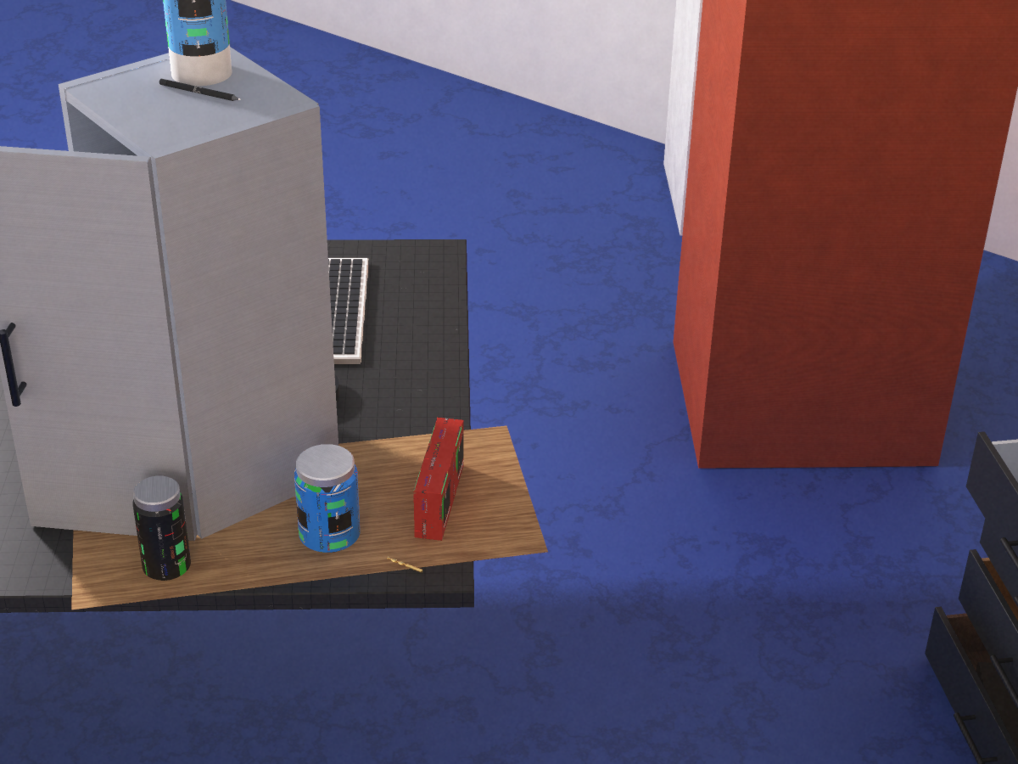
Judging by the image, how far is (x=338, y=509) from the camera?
7.185 feet

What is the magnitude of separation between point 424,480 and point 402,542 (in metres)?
0.094

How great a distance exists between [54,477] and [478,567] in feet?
4.060

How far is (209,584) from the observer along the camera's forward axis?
218.2 cm

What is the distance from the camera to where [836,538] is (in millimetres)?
3383

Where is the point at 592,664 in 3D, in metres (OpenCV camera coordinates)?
(0.155, 0.524, 3.082)

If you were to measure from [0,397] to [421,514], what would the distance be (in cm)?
72.4

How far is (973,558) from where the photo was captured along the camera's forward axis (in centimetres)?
294.7

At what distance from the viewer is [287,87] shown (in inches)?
81.90

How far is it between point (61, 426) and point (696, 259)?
1.753 m

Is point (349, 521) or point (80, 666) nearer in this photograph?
point (349, 521)

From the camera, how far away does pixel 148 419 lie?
213.4cm

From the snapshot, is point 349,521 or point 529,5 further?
point 529,5

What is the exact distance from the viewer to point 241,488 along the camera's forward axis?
2259 mm

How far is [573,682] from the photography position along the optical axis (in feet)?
9.988

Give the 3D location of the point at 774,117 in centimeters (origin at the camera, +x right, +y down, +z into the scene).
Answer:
(49.2, -49.0, 308.1)

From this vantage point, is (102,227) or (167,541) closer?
(102,227)

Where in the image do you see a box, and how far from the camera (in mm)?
(439, 479), 2236 mm
